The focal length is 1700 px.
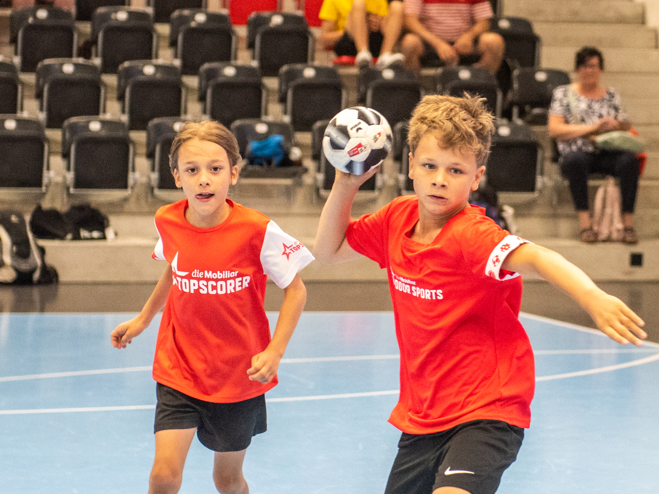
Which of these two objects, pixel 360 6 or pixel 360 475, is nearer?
pixel 360 475

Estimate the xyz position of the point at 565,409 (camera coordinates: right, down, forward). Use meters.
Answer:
(1.16, 0.79, 8.31)

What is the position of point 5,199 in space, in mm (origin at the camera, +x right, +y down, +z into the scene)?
(-3358, -493, 17607)

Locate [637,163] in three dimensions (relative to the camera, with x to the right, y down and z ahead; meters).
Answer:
(3.17, -0.86, 17.44)

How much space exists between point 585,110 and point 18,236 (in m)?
6.15

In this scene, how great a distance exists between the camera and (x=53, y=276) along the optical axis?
53.2 ft

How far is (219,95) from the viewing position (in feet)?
61.0

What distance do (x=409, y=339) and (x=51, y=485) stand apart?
2194 mm

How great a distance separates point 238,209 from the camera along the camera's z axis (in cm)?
527

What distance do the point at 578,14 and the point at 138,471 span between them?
1852 centimetres

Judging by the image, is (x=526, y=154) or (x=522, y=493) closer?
(x=522, y=493)

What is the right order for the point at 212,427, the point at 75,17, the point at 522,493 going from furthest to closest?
the point at 75,17
the point at 522,493
the point at 212,427

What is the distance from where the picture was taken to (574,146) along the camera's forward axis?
17.8 m

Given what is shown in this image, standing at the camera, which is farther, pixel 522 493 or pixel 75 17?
pixel 75 17

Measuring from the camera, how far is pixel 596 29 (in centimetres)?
2354

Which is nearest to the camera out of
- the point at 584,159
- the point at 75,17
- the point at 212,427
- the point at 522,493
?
the point at 212,427

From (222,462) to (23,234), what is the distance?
10.9 metres

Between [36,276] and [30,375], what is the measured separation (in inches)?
263

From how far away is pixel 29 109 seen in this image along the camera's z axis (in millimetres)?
20111

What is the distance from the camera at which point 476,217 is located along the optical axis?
4222 mm

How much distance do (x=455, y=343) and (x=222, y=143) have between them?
1250 millimetres

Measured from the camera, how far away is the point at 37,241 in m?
16.2

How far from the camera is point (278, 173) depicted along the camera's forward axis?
56.9 ft
